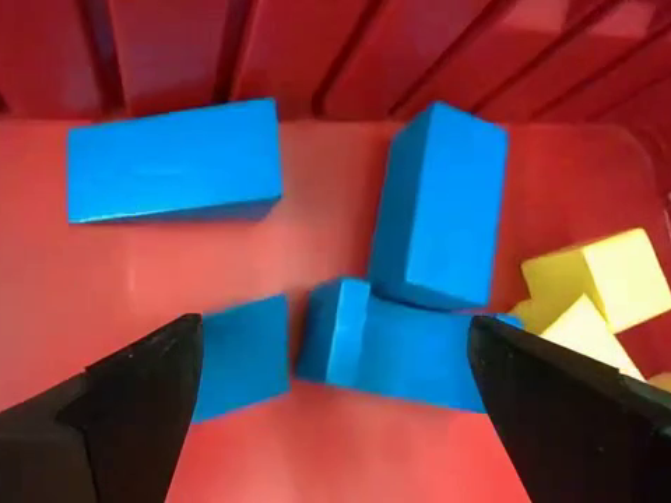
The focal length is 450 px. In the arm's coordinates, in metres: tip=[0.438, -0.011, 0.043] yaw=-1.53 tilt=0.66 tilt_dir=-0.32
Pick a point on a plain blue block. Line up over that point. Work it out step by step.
Plain blue block: pixel (243, 379)
Going straight down, the gripper lands at: (299, 344)
Gap right in the picture ≈ -0.016 m
Gap up in the picture ≈ -0.011 m
Picture right, in the arm's axes = (cos(yaw), sin(yaw)) = (cos(-1.53), sin(-1.53)) = (0.041, -0.999)
Picture up, in the arm's axes = (-sin(yaw), cos(yaw)) = (0.999, 0.041)
Move = gap right × picture right + gap up × picture up = -0.016 × (0.041, -0.999) + (-0.011) × (0.999, 0.041) = (-0.012, 0.016) m
Target = tip + move = (0.438, -0.011) + (-0.012, 0.016) = (0.426, 0.005) m
Length of the move = √((-0.012)² + 0.016²) = 0.02000 m
Lined up before moving (within 0.02 m)? 0.02000 ≥ 0.02, so no
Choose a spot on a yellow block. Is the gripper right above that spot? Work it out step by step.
Yellow block: pixel (607, 270)
Going straight down, the gripper lands at: (299, 344)
Gap right in the picture ≈ 0.105 m
Gap up in the picture ≈ 0.025 m
Picture right, in the arm's axes = (cos(yaw), sin(yaw)) = (cos(-1.53), sin(-1.53)) = (0.041, -0.999)
Picture up, in the arm's axes = (-sin(yaw), cos(yaw)) = (0.999, 0.041)
Move = gap right × picture right + gap up × picture up = 0.105 × (0.041, -0.999) + 0.025 × (0.999, 0.041) = (0.029, -0.104) m
Target = tip + move = (0.438, -0.011) + (0.029, -0.104) = (0.467, -0.115) m
Length of the move = √(0.029² + (-0.104)²) = 0.108 m
Lined up (within 0.02 m)? 0.108 ≥ 0.02, so no
